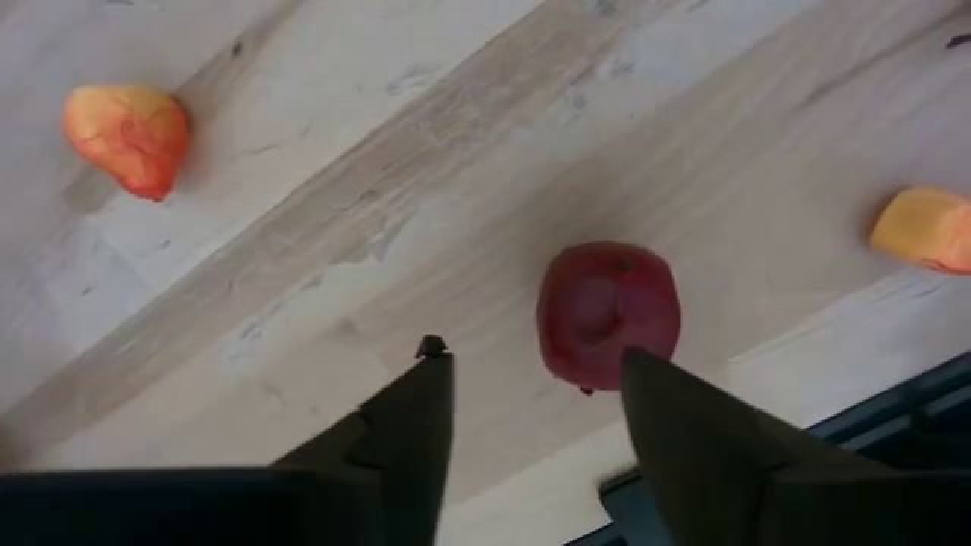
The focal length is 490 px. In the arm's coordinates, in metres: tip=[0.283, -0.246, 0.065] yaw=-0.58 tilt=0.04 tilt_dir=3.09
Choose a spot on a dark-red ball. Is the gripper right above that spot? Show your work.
Dark-red ball: at (607, 310)
Where the gripper would land: (524, 259)
Gap right in the picture: about 0.021 m
Gap up in the picture: about 0.001 m
Picture right, in the arm's axes = (cos(yaw), sin(yaw)) = (cos(-0.58), sin(-0.58)) = (0.836, -0.548)
Picture up, in the arm's axes = (-sin(yaw), cos(yaw)) = (0.548, 0.836)
Move = gap right * picture right + gap up * picture up = 0.021 * (0.836, -0.548) + 0.001 * (0.548, 0.836) = (0.018, -0.011) m
Target = tip + move = (0.283, -0.246) + (0.018, -0.011) = (0.301, -0.257) m
Length of the move = sqrt(0.018^2 + (-0.011)^2) = 0.021 m
Lined up (within 0.02 m)? 0.021 >= 0.02, so no
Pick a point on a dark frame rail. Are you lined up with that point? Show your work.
Dark frame rail: at (850, 433)
Where the gripper would land: (524, 259)
Gap right in the picture: about 0.129 m
Gap up in the picture: about -0.070 m
Picture right, in the arm's axes = (cos(yaw), sin(yaw)) = (cos(-0.58), sin(-0.58)) = (0.836, -0.548)
Picture up, in the arm's axes = (-sin(yaw), cos(yaw)) = (0.548, 0.836)
Move = gap right * picture right + gap up * picture up = 0.129 * (0.836, -0.548) + (-0.070) * (0.548, 0.836) = (0.069, -0.129) m
Target = tip + move = (0.283, -0.246) + (0.069, -0.129) = (0.352, -0.375) m
Length of the move = sqrt(0.069^2 + (-0.129)^2) = 0.146 m
Lined up (within 0.02 m)? 0.146 >= 0.02, so no
